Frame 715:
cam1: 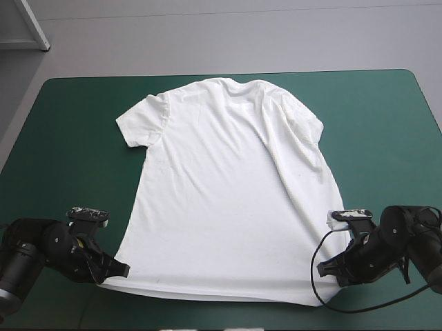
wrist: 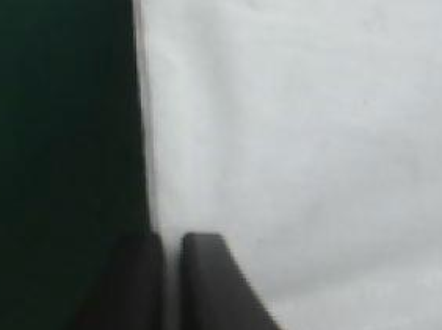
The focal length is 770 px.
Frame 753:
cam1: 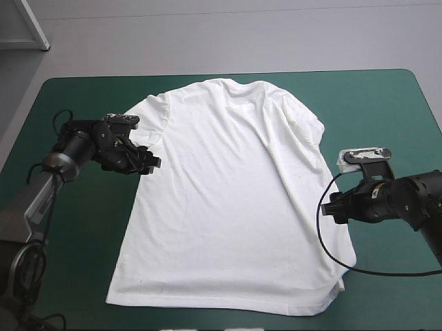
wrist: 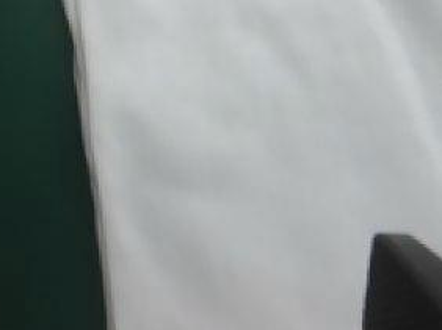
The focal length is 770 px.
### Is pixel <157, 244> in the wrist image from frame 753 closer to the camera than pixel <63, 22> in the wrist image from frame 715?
no

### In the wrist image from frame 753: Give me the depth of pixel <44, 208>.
approx. 21 centimeters

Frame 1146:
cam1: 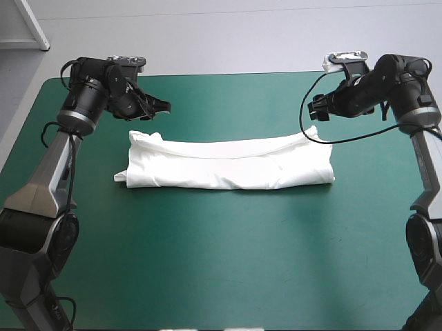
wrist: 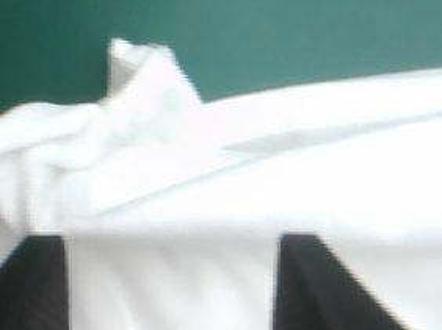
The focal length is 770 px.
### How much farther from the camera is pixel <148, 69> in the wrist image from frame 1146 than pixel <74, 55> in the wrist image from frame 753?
8 centimeters

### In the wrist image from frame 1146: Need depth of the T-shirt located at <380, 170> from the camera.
approx. 30 centimeters

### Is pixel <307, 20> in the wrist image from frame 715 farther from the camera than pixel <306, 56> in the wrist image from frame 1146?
no

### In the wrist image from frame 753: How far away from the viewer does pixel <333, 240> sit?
approx. 22 centimeters

